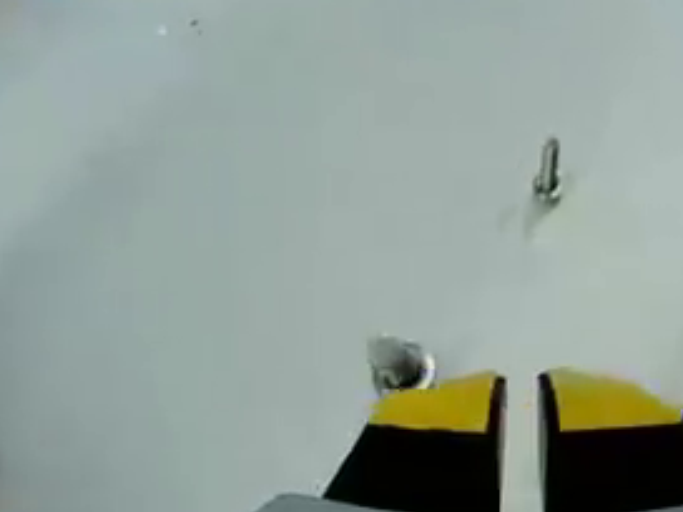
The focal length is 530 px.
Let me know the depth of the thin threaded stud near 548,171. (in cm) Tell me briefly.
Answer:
The thin threaded stud near 548,171 sits about 32.5 centimeters away.
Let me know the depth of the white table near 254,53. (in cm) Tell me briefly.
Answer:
The white table near 254,53 sits about 50.4 centimeters away.
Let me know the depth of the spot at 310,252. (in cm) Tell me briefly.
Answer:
The spot at 310,252 sits about 38.9 centimeters away.
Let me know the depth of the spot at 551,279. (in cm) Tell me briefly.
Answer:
The spot at 551,279 sits about 33.0 centimeters away.
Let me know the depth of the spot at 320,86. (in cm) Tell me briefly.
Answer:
The spot at 320,86 sits about 45.9 centimeters away.
